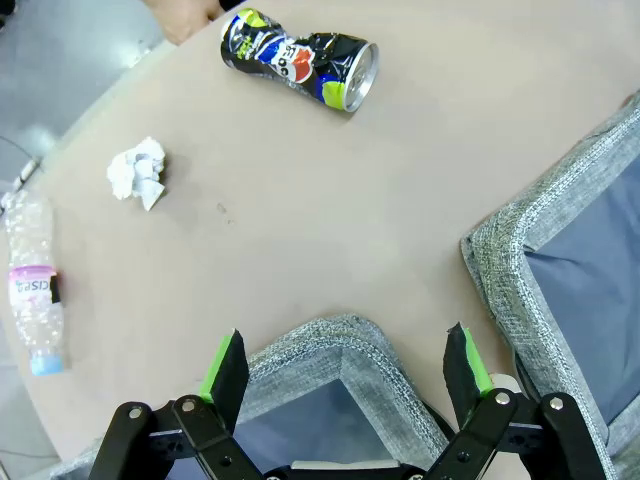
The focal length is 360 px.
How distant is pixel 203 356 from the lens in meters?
0.251

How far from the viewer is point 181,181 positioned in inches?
10.63

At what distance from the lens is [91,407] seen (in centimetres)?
26.5

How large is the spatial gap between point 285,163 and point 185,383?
0.183 meters

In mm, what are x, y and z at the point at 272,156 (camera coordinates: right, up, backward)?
(-38, 65, -259)

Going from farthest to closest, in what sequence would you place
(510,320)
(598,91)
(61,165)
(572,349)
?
(61,165), (598,91), (572,349), (510,320)

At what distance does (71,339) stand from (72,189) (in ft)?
0.474

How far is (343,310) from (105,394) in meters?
0.228

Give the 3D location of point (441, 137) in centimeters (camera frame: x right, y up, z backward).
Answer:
(8.3, 7.6, -24.1)

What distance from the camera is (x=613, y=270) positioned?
20.2 cm

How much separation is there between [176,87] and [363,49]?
0.173 meters

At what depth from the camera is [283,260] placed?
0.818 feet

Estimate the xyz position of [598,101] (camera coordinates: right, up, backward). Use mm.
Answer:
(228, 119, -222)

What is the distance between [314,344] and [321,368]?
3.06 inches

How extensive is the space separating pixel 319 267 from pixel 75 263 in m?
0.231

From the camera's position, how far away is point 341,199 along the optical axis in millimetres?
247

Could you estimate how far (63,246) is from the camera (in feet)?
0.942

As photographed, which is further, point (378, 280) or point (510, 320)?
point (378, 280)

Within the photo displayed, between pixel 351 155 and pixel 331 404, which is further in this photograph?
pixel 351 155

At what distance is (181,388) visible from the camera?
252 mm

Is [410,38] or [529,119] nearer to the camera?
[529,119]

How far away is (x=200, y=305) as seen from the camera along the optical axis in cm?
25.6

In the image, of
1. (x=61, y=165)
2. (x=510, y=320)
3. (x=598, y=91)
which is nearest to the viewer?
(x=510, y=320)
